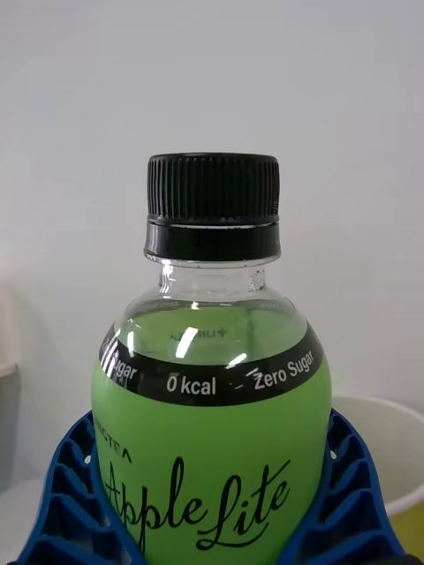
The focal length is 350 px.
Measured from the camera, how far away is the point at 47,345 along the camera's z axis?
69.4 cm

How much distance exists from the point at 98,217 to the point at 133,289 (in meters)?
0.133

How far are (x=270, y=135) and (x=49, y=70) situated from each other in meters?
0.433

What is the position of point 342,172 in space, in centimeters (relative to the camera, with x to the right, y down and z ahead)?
(13.5, -11.3, 35.3)

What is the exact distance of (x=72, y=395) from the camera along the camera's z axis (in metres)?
0.681

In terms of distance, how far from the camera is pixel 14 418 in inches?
32.41

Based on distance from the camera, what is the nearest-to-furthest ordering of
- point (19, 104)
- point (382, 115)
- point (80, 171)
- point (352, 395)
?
1. point (382, 115)
2. point (352, 395)
3. point (80, 171)
4. point (19, 104)

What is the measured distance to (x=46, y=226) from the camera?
0.632 metres

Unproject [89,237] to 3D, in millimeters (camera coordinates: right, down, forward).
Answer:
(-203, -77, 579)

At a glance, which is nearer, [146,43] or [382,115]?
[382,115]

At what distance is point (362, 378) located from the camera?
36.7cm

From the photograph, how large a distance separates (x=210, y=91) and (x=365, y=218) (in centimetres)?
24.4

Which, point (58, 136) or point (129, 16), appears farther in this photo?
point (58, 136)

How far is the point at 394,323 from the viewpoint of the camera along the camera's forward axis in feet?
1.120

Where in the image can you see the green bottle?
(213,416)

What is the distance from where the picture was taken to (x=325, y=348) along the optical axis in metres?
0.384

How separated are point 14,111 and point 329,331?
667mm

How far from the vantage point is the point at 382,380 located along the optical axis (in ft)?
1.169
